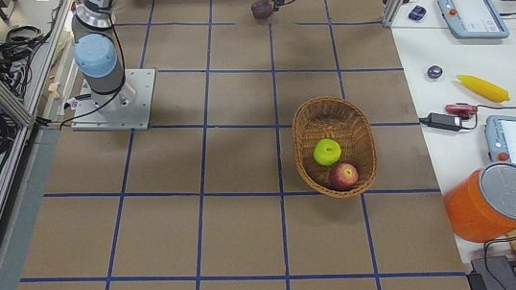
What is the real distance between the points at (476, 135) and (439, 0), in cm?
68.1
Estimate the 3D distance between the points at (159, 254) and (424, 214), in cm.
76.5
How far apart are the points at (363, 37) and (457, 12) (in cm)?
48.6
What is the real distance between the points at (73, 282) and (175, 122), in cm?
55.5
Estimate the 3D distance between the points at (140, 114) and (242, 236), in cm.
52.9
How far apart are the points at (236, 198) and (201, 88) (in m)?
0.431
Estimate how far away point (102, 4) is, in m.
1.031
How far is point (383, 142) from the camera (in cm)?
114.7
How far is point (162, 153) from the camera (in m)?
1.132
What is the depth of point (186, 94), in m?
1.253
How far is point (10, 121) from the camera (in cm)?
193.9
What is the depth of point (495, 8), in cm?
153.4
